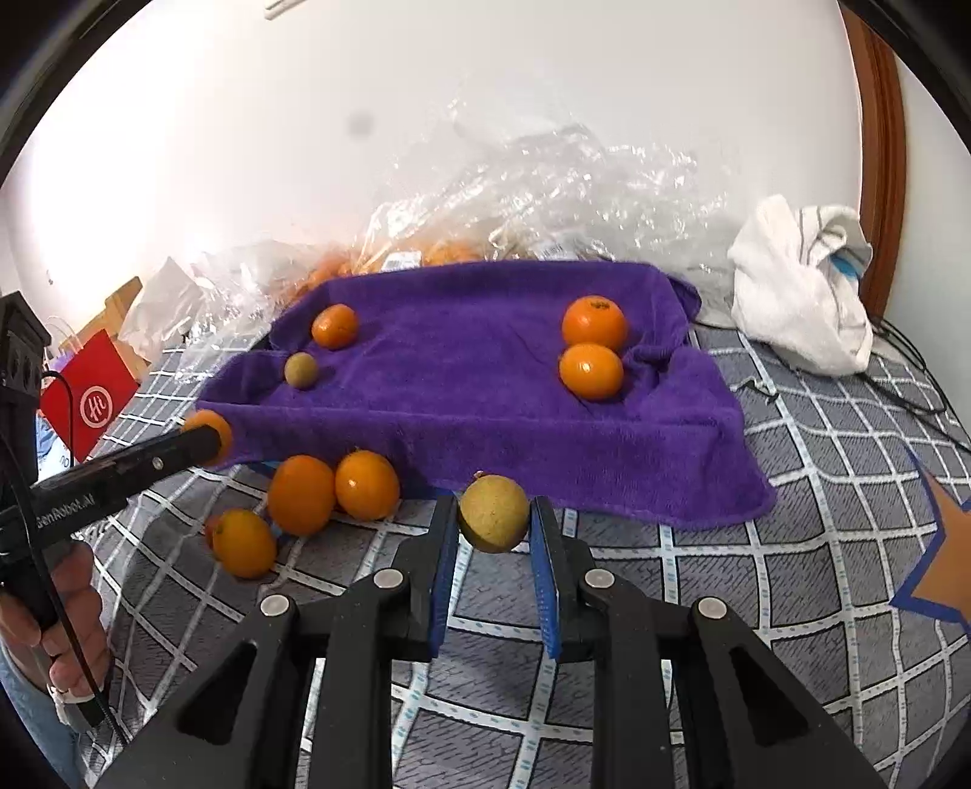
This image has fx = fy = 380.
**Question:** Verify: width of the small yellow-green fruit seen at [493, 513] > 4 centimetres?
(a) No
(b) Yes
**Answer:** a

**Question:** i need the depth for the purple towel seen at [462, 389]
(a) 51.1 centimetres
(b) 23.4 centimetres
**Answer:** b

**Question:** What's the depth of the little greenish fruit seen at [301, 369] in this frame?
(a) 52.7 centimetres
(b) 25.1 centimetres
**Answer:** b

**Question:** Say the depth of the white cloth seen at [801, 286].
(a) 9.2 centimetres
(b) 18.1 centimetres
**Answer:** b

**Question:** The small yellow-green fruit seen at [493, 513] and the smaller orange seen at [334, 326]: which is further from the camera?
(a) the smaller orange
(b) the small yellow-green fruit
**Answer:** a

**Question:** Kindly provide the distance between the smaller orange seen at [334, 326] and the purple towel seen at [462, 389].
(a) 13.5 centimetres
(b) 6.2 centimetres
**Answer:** a

